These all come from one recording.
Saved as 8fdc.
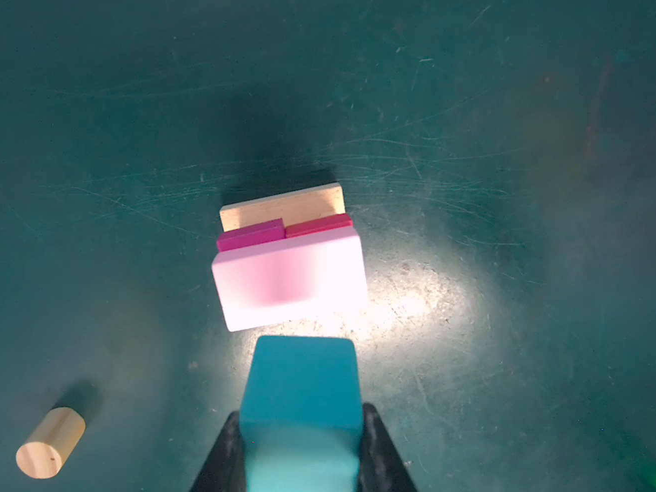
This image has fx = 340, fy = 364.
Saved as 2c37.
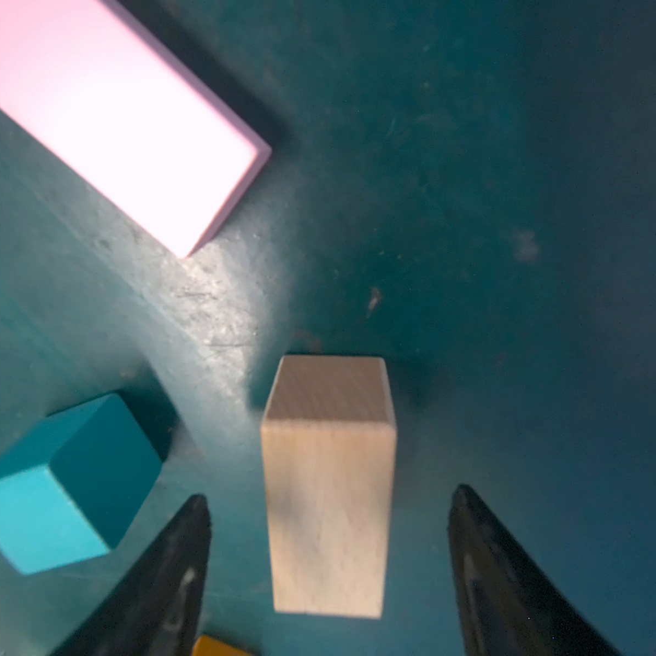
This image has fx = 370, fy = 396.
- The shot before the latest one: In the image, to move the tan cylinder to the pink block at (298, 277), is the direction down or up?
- up
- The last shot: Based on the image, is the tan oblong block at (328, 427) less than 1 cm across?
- no
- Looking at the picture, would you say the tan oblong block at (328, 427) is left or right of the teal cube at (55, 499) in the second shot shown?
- right
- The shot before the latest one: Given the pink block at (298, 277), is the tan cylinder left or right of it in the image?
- left
